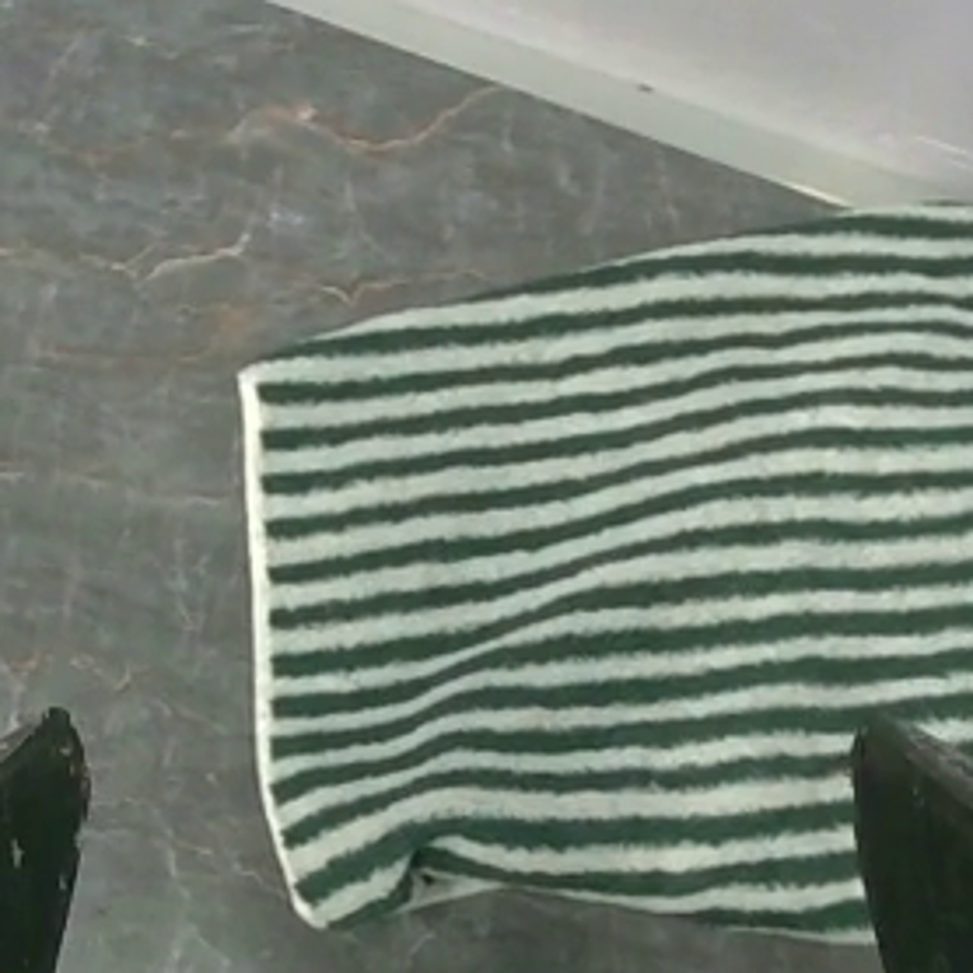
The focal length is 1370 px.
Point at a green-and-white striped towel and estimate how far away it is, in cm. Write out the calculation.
Position in the image: (610, 533)
Opposite edges: (727, 244), (810, 932)
Apparent span = √((810 − 727)² + (932 − 244)²) = 693 px
Physical span ≈ 24.5 cm
Distance from the camera = focal length × physical span / apparent span = 1370 × 24.5 / 693 = 48.4 cm
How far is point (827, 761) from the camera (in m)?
0.432
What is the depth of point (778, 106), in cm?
54.0
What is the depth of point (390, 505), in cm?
47.0
